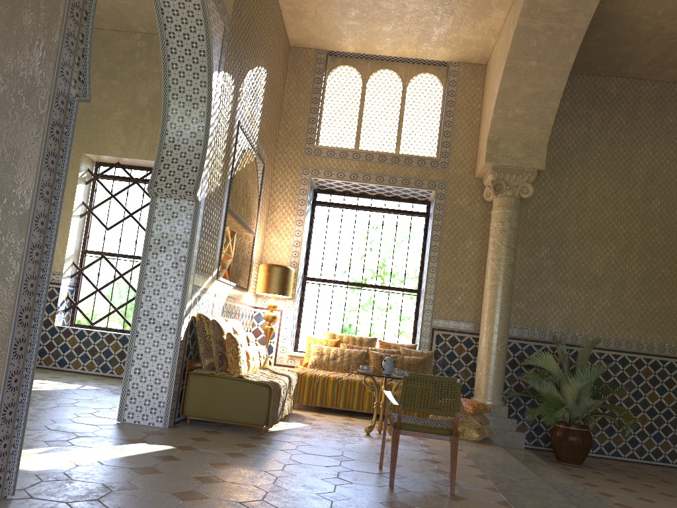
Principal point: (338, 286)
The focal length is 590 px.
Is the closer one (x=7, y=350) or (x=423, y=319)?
(x=7, y=350)

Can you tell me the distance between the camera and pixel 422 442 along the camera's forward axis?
9.26 metres

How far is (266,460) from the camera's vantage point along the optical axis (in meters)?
6.65

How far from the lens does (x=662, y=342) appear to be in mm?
12476

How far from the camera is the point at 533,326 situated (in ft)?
41.5

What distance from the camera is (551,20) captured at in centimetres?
1012

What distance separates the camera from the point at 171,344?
792cm

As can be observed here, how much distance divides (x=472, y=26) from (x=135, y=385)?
367 inches

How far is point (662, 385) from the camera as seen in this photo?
40.6ft

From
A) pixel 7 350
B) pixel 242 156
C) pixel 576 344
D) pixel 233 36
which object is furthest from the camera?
pixel 576 344

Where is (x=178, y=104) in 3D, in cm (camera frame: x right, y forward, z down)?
(-223, 813, -253)

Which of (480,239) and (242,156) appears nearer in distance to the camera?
(242,156)

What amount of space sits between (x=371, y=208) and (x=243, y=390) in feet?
23.1

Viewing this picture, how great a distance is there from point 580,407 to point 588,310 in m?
2.74

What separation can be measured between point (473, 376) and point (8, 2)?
10.8 metres

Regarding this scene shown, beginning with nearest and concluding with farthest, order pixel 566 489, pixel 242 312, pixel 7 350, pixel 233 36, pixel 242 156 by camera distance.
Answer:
pixel 7 350 → pixel 566 489 → pixel 233 36 → pixel 242 156 → pixel 242 312

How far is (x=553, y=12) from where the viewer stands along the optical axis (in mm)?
9974

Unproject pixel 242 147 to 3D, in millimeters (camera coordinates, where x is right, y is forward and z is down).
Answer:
(-1668, 10223, -2436)

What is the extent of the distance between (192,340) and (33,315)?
4.19 m

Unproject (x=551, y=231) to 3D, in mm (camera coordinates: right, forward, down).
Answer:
(4651, 12808, -1215)

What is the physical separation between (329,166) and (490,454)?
23.6 feet

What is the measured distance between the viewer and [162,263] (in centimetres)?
803
